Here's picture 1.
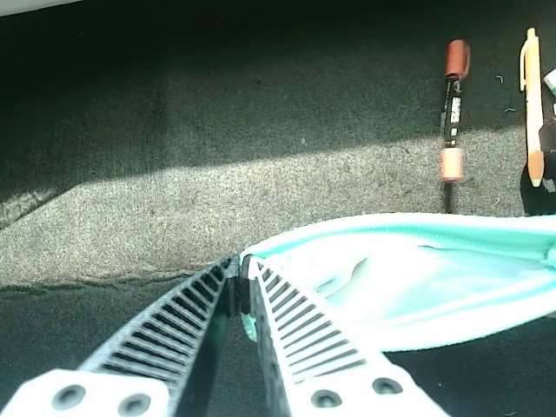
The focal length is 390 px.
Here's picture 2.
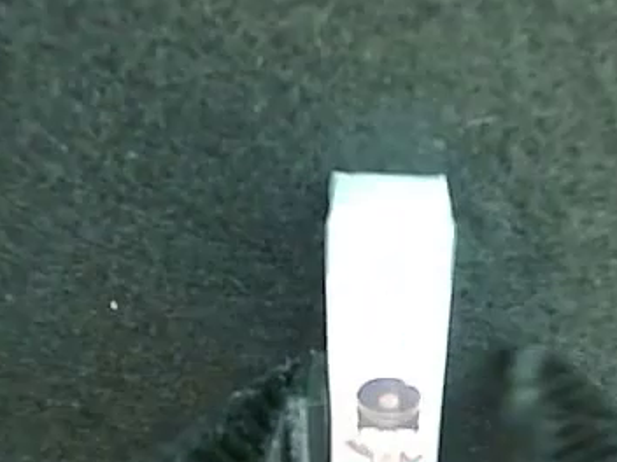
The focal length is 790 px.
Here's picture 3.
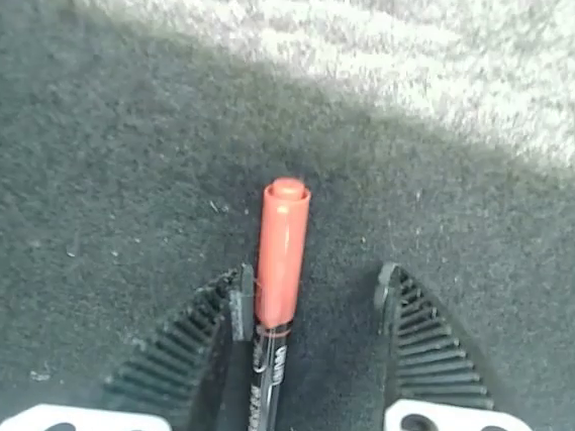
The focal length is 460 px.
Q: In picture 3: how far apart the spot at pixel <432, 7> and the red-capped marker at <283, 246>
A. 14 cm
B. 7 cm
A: B
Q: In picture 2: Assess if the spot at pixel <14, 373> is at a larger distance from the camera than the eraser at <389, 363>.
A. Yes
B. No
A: A
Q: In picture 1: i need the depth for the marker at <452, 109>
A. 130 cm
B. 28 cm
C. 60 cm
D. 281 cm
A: B
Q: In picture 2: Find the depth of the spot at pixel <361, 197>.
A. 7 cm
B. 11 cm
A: B
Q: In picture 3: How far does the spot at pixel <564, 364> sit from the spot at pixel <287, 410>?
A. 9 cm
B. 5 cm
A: A
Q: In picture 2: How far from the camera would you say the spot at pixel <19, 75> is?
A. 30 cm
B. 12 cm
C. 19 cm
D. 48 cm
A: B
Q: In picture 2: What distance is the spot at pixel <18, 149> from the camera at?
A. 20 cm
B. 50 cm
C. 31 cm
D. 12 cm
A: D
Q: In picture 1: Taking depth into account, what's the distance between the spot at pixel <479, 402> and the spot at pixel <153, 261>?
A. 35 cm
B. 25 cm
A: B
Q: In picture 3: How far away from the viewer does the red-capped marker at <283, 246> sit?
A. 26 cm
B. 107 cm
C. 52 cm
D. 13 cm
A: D
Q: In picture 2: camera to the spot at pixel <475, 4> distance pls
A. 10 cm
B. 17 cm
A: A
